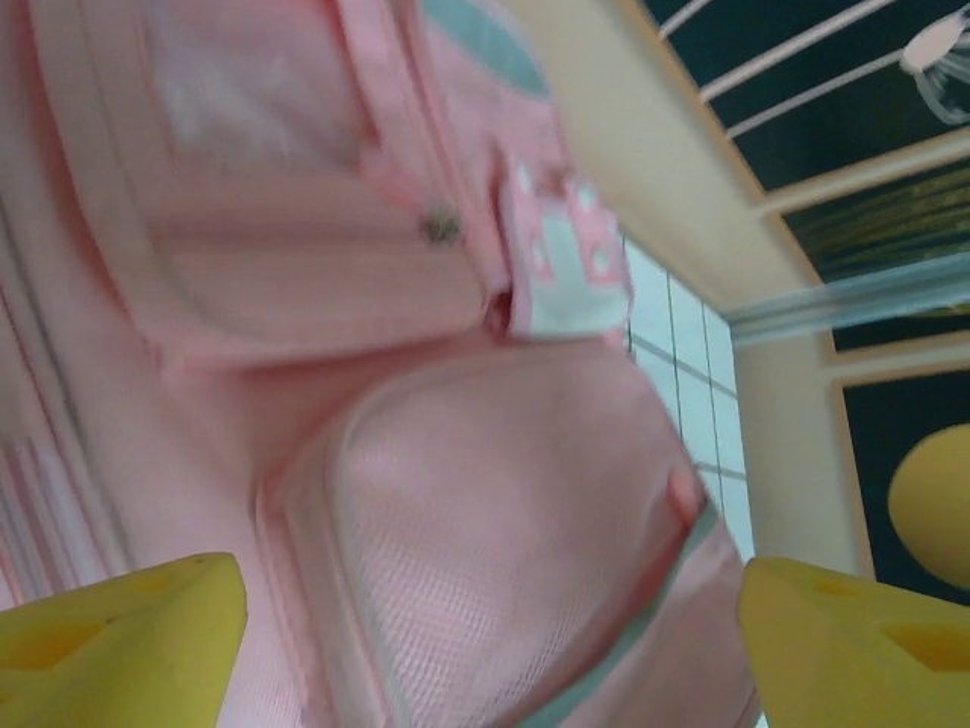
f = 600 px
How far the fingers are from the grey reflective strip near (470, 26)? 252 millimeters
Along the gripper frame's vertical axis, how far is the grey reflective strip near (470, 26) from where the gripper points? up: 90 millimeters
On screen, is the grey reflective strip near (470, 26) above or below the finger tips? above
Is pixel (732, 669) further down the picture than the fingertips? yes
